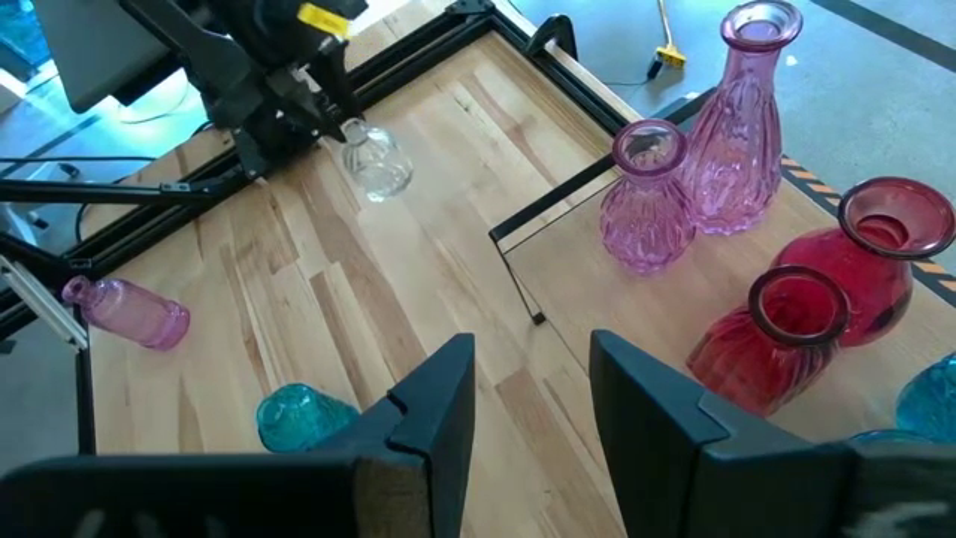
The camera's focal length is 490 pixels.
For the round ribbed pink vase located at (646, 217), the width is 49 mm.
When the tall pink vase located at (732, 169) and the red vase located at (898, 218) are compared by camera distance, the farther is the tall pink vase.
Going straight from the red vase located at (898, 218) to the round ribbed pink vase located at (646, 217) covers 118 mm.
